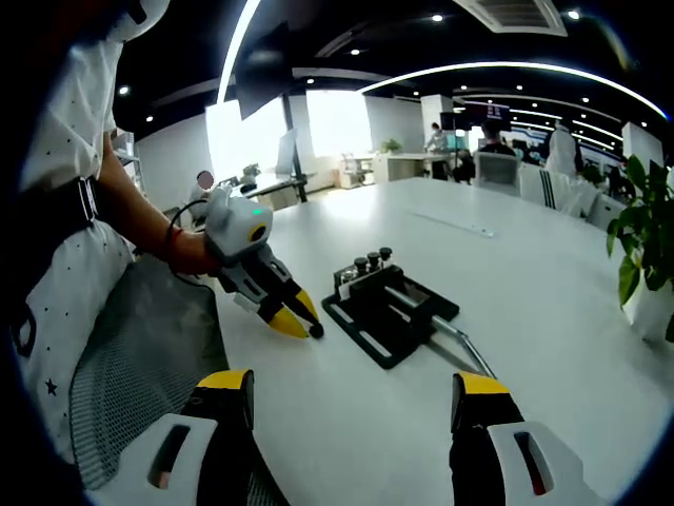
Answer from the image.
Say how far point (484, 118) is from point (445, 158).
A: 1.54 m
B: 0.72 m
A
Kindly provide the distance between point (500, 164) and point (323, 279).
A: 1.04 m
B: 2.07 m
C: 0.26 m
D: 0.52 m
B
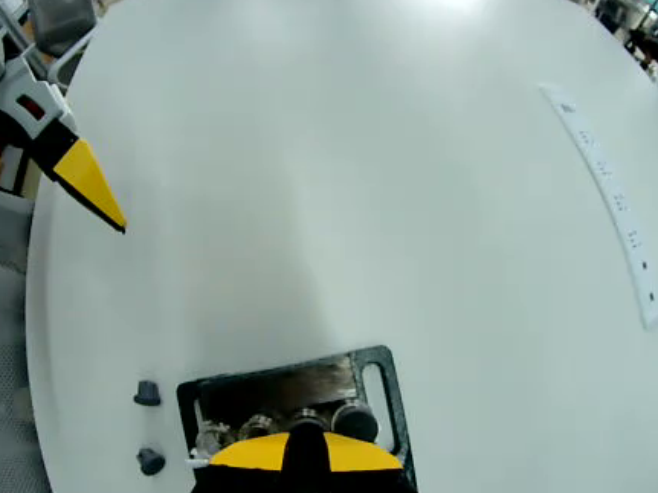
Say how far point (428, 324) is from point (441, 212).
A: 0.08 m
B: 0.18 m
A
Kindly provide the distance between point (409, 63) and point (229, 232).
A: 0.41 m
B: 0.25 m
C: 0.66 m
B
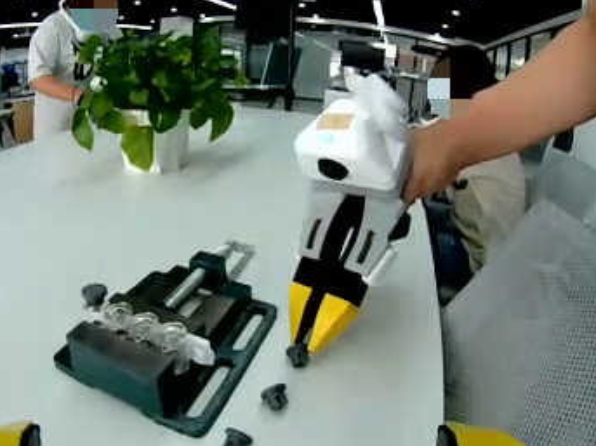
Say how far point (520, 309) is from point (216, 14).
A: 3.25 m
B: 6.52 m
B
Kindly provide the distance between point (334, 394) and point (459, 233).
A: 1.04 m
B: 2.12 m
A
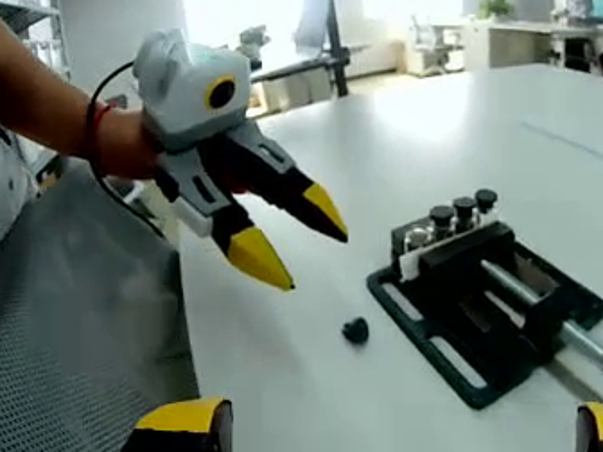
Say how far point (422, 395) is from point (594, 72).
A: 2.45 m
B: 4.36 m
B
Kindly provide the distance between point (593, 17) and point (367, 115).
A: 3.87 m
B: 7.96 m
A
